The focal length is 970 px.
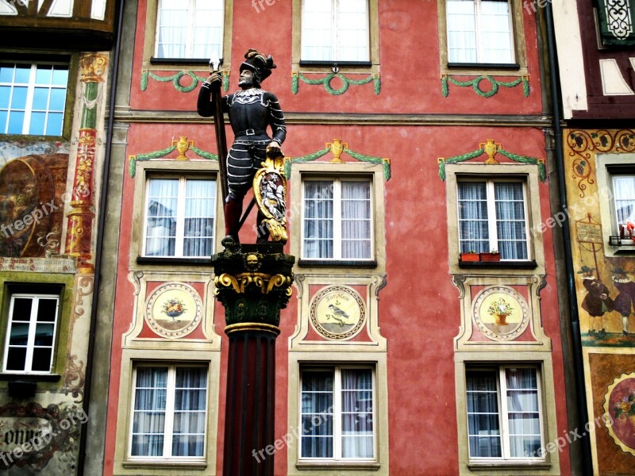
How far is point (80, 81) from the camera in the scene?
17.2 metres

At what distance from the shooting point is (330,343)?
1564 cm

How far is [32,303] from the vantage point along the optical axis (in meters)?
15.9

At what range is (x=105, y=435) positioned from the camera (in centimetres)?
1506

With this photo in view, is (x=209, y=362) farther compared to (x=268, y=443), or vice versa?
(x=209, y=362)

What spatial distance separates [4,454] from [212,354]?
3.50 m

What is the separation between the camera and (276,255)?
32.6 feet

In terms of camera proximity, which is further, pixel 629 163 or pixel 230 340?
pixel 629 163

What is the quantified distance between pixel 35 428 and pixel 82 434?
74 cm

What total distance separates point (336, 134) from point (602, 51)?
5.06 metres

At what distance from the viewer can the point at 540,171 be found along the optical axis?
1686 centimetres

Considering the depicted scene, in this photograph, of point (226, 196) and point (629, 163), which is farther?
point (629, 163)

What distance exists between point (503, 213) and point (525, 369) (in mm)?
2761

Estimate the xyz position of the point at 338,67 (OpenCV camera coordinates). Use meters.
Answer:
(0.38, -3.07, 17.39)

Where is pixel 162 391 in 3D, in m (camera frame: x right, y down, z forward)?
(-2.48, 2.46, 15.50)

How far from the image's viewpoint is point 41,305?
15.9 metres

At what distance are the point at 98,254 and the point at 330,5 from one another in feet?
20.7

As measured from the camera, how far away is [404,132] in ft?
55.8

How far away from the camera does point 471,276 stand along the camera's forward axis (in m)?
16.2

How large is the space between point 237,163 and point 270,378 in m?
2.37

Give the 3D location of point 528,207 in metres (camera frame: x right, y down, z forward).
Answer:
(3.65, -0.53, 16.78)
